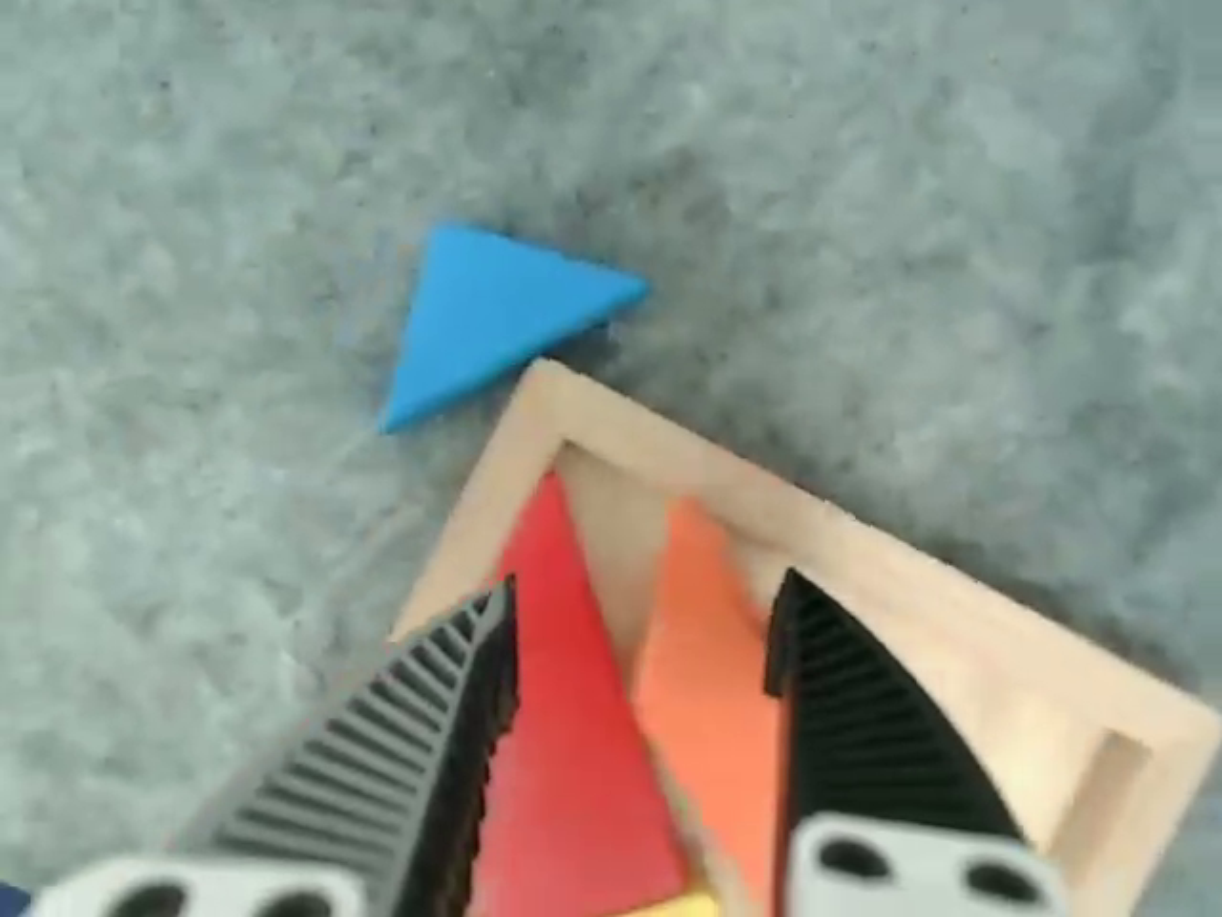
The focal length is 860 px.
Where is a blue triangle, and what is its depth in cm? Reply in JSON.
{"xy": [493, 300], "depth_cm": 14.4}
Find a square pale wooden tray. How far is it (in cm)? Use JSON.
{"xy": [1096, 753], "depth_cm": 14.7}
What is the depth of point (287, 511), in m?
0.152
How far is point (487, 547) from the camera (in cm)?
14.5
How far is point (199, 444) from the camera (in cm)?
15.2
